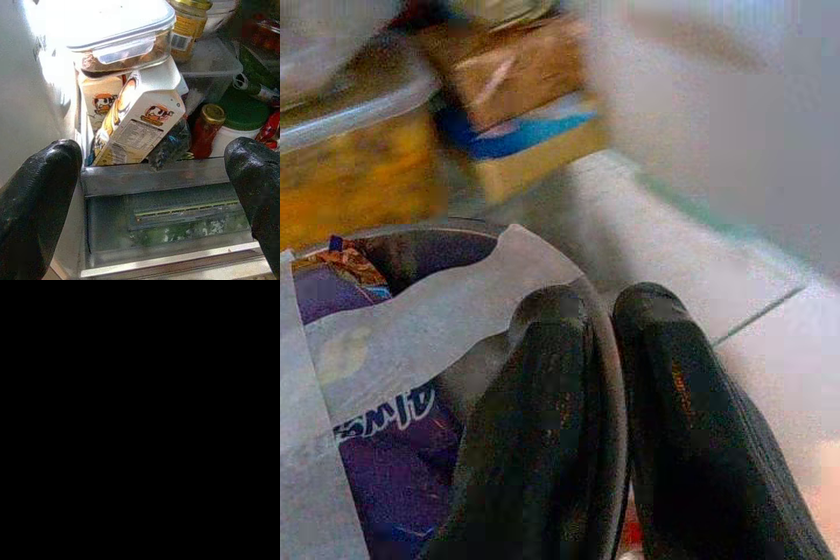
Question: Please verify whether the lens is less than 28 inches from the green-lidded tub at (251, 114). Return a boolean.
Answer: true

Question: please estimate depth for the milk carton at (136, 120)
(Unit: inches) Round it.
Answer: 12

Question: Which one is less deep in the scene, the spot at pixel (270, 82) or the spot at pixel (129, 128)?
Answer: spot at pixel (129, 128)

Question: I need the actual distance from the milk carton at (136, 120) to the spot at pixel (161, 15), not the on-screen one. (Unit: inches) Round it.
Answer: 5

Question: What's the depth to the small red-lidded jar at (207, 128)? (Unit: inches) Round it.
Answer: 14

